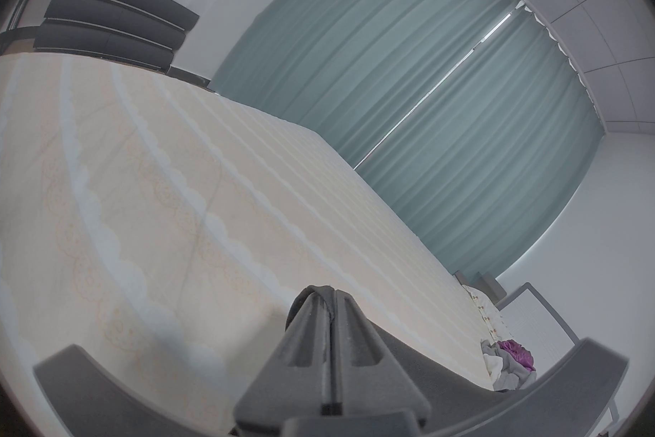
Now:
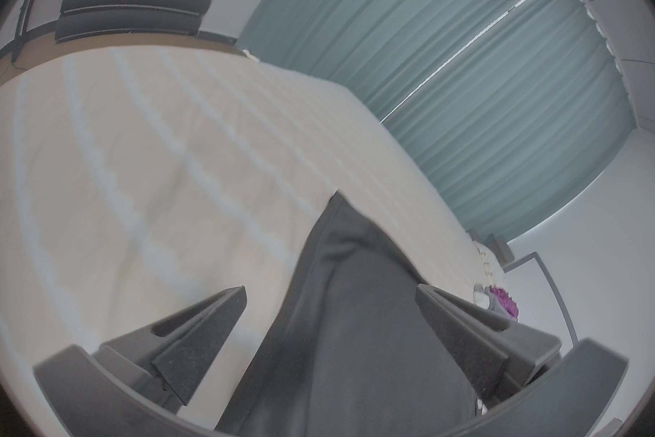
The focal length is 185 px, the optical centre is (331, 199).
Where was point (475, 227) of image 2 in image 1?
[460, 269]
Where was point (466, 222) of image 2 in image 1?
[451, 264]
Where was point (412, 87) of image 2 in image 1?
[385, 130]
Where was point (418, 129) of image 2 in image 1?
[394, 173]
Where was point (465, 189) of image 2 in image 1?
[446, 231]
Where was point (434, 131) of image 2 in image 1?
[410, 174]
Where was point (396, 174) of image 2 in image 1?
[380, 230]
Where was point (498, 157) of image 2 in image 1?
[477, 194]
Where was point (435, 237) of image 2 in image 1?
[436, 306]
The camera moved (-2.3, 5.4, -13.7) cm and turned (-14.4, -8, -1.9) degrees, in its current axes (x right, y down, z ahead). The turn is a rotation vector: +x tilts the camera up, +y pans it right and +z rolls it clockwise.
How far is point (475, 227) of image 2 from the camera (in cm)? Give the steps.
Same point in image 1: (460, 269)
Lens distortion: too large to triangulate
Depth by eye: about 146.5 cm
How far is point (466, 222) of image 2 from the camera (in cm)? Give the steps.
Same point in image 1: (451, 264)
Lens distortion: too large to triangulate
Depth by eye: about 147.5 cm
